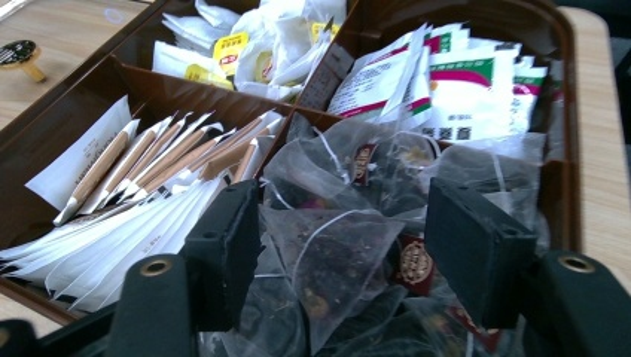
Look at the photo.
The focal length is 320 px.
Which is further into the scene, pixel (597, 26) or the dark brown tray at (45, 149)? Pixel (597, 26).
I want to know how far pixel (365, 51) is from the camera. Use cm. Around 25.7 centimeters.
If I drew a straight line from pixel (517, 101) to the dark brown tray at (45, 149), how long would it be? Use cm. Around 25.6 centimeters.
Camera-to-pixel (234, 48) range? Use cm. Around 21.2 centimeters.
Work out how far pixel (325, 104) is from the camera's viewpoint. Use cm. Around 21.2 centimeters.
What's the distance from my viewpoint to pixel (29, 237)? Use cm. Around 16.9 centimeters.
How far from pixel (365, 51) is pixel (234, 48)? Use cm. Around 10.5 centimeters.
